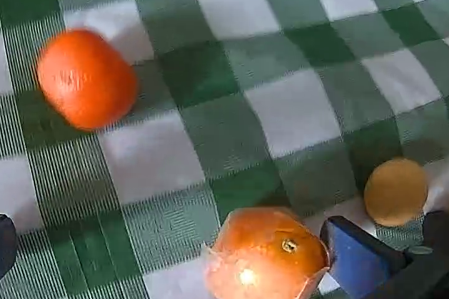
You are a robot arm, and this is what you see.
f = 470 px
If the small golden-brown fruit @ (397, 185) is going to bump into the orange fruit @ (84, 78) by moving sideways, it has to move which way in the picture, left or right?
left
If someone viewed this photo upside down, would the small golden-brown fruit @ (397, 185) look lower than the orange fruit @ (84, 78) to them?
no
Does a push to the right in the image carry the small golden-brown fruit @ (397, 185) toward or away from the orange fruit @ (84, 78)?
away from
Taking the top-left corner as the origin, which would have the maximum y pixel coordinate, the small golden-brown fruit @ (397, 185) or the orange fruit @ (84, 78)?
the small golden-brown fruit
